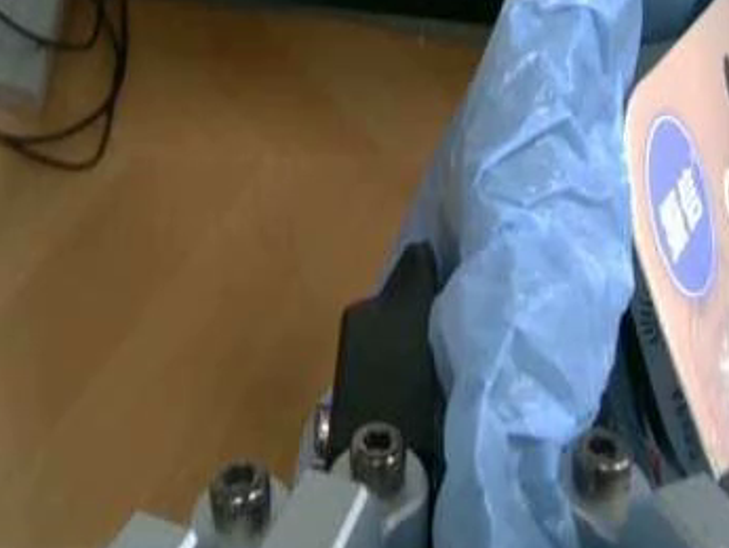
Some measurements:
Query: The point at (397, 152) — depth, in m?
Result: 1.034 meters.
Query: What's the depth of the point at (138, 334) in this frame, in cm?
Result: 83.2 centimeters.
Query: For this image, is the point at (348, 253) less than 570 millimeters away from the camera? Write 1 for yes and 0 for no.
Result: 0
